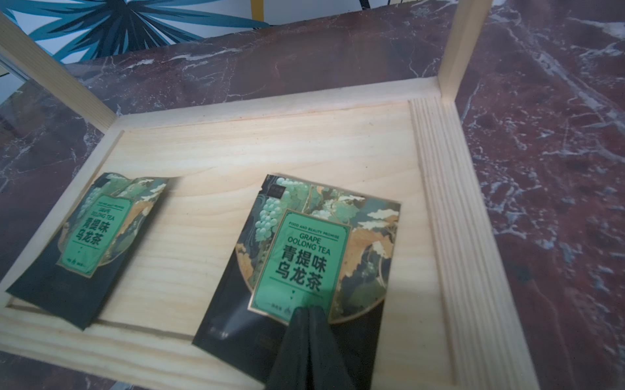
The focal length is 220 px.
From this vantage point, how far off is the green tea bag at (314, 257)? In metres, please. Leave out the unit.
0.110
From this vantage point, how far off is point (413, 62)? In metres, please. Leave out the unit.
0.204
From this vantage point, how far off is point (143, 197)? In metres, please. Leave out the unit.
0.155
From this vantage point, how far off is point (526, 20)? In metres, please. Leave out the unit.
0.201
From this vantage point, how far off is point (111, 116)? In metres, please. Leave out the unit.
0.212
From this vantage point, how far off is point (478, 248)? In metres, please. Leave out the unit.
0.103
